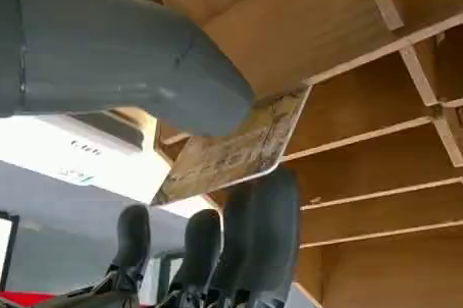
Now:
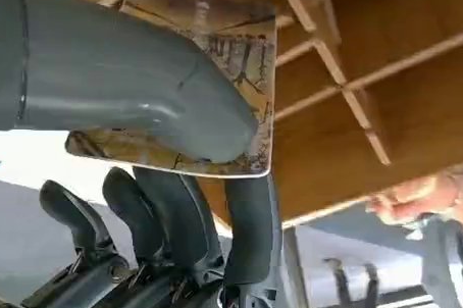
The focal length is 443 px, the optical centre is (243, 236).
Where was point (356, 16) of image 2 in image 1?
out of view
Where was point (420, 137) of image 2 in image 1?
out of view
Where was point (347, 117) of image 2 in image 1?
out of view
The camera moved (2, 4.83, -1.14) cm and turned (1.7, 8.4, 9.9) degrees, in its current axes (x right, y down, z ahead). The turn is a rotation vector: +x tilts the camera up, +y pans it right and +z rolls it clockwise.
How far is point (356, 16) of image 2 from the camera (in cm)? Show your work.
Match in image 1: out of view, so can't triangulate
Depth ≈ 18.4 cm
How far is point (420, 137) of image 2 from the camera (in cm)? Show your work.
Match in image 1: out of view, so can't triangulate
Depth ≈ 20.6 cm
